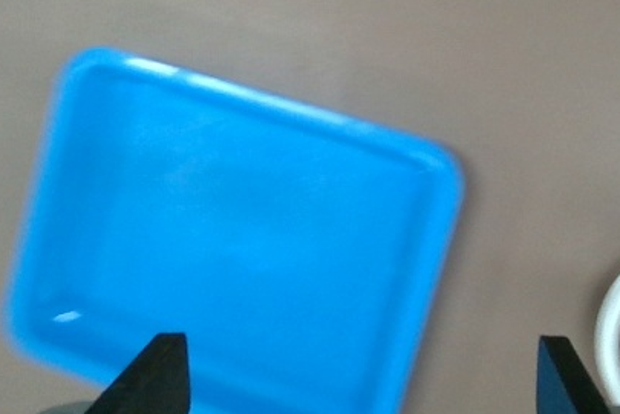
Q: Please check if the tray's width goes beyond 34 centimetres. Yes or no?
A: no
Q: What's the span of the tray along its longest direction?
A: ~33.5 centimetres
